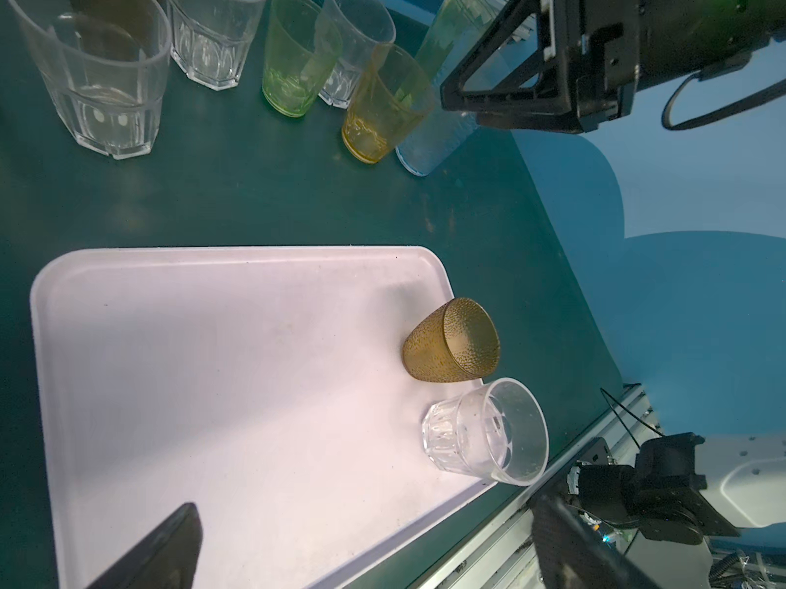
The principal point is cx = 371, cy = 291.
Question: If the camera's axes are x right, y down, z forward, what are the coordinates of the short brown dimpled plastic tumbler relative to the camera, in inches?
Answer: (3.0, 0.8, 11.5)

